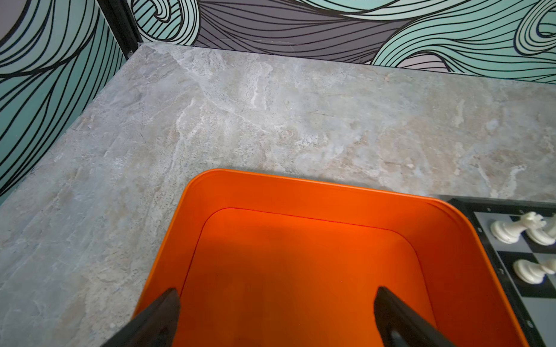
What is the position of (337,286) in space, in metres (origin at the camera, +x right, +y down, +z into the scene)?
(0.045, 0.081, 0.151)

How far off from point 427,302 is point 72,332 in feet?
0.81

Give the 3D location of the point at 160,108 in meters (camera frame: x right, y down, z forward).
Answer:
(-0.149, -0.076, 0.257)

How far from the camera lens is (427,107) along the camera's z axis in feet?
0.99

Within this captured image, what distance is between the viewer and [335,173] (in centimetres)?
21.9

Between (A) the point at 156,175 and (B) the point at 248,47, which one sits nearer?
(A) the point at 156,175

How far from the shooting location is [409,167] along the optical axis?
0.764 feet

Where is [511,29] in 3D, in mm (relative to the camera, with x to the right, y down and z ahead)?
(402, -231, 359)

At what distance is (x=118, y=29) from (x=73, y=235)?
348 millimetres

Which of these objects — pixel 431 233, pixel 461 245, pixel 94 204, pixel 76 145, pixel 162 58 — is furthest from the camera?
pixel 162 58

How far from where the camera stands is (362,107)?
0.29 metres

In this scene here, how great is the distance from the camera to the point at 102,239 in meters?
0.16

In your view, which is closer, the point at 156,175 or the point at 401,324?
the point at 401,324

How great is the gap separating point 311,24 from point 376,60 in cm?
14.3

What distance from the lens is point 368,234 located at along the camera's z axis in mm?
178

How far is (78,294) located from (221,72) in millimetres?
289

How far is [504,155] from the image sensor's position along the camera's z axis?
0.26 metres

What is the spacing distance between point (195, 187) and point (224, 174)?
0.02m

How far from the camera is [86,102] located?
308 millimetres

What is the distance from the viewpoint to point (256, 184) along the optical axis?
0.14 metres

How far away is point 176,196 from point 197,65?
0.22m

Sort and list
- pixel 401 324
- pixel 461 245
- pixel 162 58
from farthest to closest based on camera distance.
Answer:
pixel 162 58 → pixel 461 245 → pixel 401 324

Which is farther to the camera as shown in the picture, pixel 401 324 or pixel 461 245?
pixel 461 245
